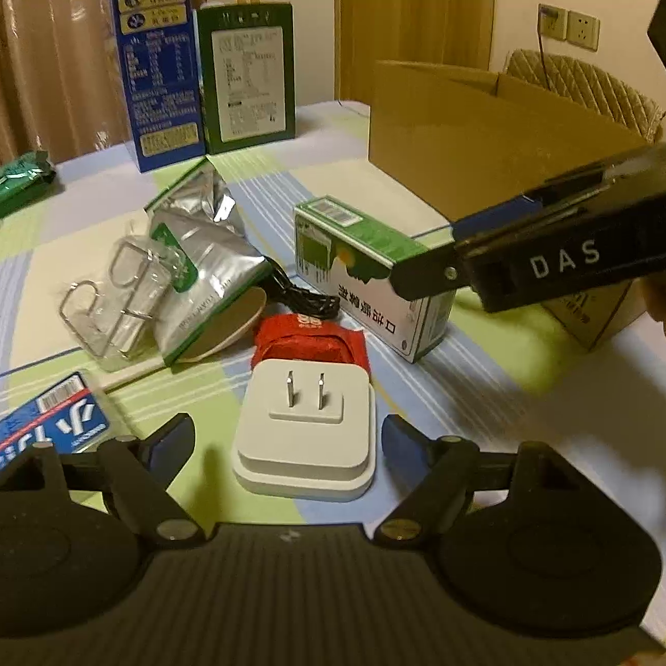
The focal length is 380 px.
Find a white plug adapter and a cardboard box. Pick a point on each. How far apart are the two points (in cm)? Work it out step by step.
White plug adapter: pixel (305, 435), depth ≈ 15.1 cm
Cardboard box: pixel (154, 33), depth ≈ 31.2 cm
Difference in the image plane ≈ 40.3 cm
Depth difference = 31.2 − 15.1 = 16.1 cm
Straight-line distance = √(difference in the image plane² + depth difference²) = √(40.3² + 16.1²) = 43.4 cm
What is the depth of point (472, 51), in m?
0.686
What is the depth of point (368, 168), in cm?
40.7
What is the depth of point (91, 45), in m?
0.880
